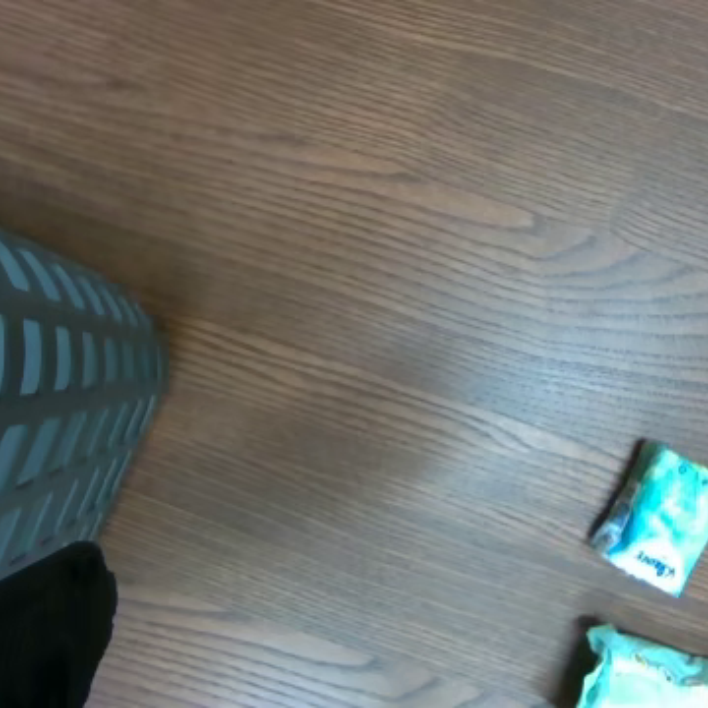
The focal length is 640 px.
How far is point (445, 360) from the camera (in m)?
0.385
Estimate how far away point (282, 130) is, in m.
0.386
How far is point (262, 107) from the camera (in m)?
0.386
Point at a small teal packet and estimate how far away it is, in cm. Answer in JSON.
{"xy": [653, 531], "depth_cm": 35.5}
